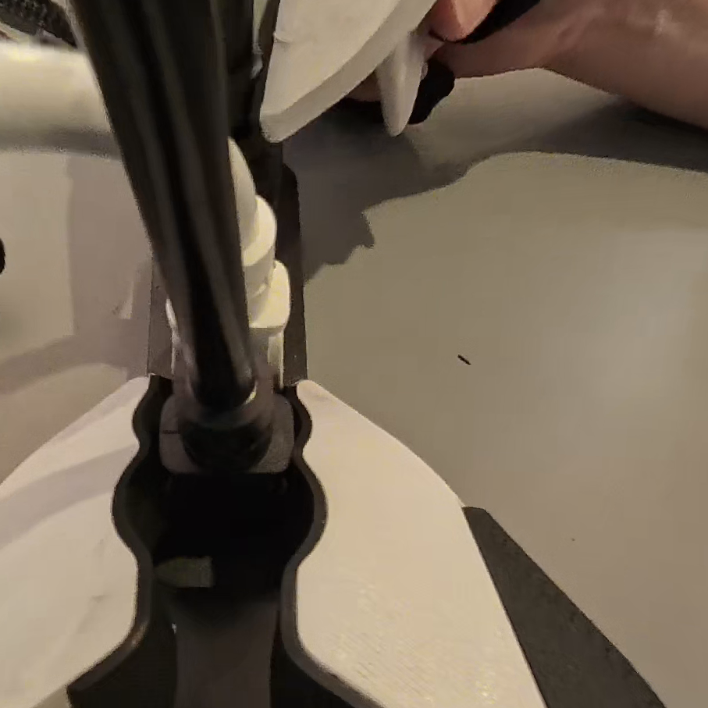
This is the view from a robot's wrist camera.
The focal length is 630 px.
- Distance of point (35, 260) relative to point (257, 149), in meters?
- Looks like 0.087 meters.
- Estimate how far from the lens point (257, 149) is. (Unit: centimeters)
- Somewhere near 12.1 centimeters.
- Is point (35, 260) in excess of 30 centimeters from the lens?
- no
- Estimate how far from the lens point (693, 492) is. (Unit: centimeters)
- Depth: 22.2 centimeters.
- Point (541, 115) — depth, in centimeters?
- Close to 29.1 centimeters.
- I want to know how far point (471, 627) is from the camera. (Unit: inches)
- Roughly 3.0 inches from the viewpoint.
